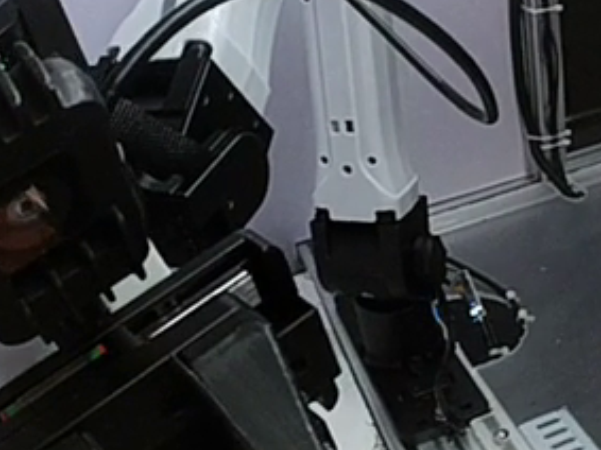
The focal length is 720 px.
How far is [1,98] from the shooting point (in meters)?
0.098

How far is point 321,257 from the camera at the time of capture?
0.502 meters

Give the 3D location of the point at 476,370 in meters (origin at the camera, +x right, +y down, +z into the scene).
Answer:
(0.135, 0.116, 0.544)

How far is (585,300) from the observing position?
1.907 ft

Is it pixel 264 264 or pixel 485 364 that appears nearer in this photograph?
pixel 264 264

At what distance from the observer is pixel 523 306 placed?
1.957ft

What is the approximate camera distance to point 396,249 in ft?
1.546

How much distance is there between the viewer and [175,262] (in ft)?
0.844

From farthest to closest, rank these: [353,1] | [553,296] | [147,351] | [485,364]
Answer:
[553,296] > [485,364] > [353,1] > [147,351]

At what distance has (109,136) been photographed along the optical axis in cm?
11.1

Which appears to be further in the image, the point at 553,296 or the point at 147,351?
the point at 553,296

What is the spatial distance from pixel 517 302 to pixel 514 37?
0.286m

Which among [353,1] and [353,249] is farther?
[353,249]

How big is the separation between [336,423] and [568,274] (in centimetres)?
25.4

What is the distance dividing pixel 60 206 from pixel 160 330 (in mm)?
56

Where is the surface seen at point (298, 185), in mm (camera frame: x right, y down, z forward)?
(-2, -41, 754)

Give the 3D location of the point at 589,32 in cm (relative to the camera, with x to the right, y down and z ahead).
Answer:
(31.2, -20.6, 71.3)

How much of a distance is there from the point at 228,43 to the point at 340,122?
183mm

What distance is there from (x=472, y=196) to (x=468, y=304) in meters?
0.187

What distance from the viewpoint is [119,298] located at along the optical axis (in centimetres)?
18.0

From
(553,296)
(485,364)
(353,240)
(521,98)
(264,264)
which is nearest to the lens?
(264,264)

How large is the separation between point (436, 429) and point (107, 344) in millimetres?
381

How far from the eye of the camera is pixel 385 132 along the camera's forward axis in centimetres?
45.4
